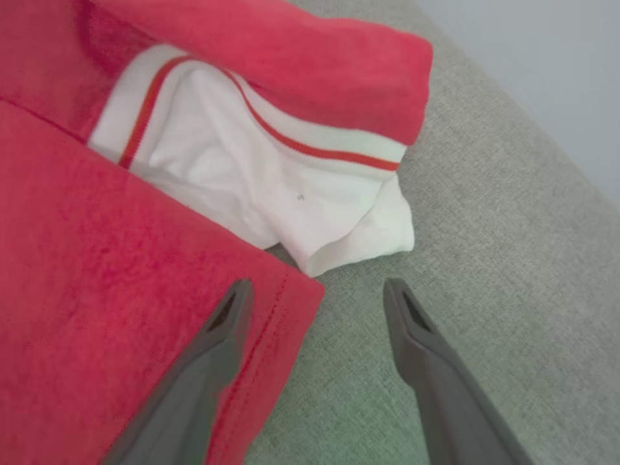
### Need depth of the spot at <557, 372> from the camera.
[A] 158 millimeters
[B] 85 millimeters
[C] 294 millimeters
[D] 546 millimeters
[A]

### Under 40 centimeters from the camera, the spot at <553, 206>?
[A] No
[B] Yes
[B]

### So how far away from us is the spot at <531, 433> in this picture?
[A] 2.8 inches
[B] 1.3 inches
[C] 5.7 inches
[C]

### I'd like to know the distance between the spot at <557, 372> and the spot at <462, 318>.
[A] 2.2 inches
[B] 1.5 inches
[A]

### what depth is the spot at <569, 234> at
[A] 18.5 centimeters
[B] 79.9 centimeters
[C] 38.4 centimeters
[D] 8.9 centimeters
[A]

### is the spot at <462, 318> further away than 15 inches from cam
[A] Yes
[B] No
[B]

